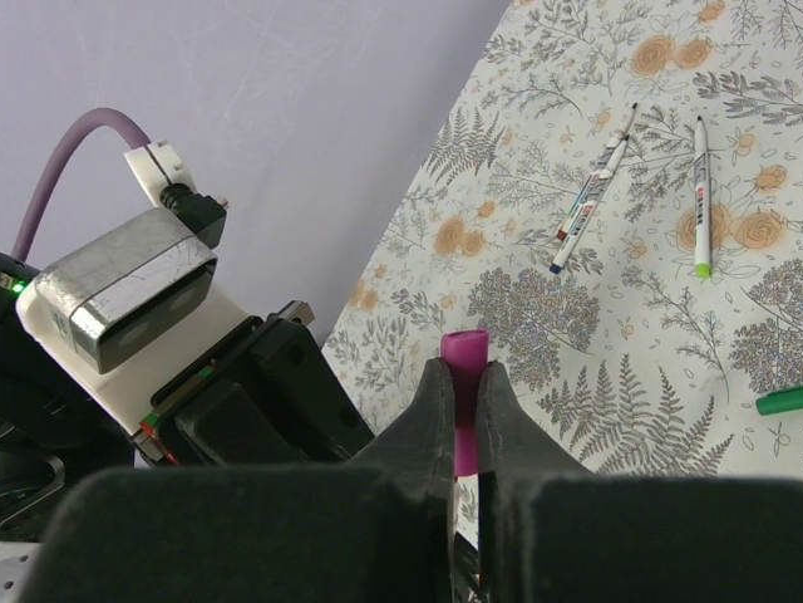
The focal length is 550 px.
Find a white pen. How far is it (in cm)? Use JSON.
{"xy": [576, 229], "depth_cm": 47.6}
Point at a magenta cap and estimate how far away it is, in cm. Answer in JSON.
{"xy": [462, 348], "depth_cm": 13.5}
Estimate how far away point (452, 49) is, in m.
0.684
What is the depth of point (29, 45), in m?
0.472
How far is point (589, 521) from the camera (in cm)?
3.3
